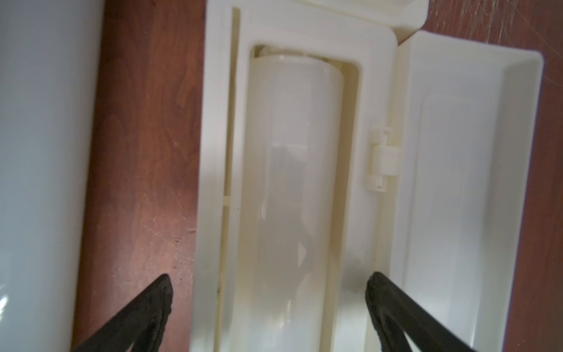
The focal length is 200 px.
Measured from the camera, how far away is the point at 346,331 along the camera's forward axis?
0.102m

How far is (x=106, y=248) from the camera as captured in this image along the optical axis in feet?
0.465

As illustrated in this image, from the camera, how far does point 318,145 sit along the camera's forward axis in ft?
0.315

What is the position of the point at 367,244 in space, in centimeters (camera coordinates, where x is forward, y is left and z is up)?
(9.9, -4.6, -3.2)

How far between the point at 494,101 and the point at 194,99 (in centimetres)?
18.5

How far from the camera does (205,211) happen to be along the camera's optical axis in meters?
0.085

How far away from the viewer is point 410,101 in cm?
9.6

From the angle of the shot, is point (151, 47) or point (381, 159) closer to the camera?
point (381, 159)

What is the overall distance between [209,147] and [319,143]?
2.01 inches

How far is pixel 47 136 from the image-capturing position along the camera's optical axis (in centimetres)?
10.8

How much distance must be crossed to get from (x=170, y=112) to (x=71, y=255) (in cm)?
11.0

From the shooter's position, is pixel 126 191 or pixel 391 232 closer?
pixel 391 232

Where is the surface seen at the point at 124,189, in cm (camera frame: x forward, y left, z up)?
(14.2, 11.0, -1.0)

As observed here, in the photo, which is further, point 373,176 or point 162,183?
point 162,183

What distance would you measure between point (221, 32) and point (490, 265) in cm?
18.1

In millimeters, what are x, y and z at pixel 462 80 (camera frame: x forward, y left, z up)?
(101, -96, 45)

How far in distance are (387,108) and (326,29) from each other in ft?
0.147

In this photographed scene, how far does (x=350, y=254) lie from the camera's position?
3.85 inches

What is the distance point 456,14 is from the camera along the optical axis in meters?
0.199

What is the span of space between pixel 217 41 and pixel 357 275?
0.388 feet

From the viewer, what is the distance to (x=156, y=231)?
14.8 cm
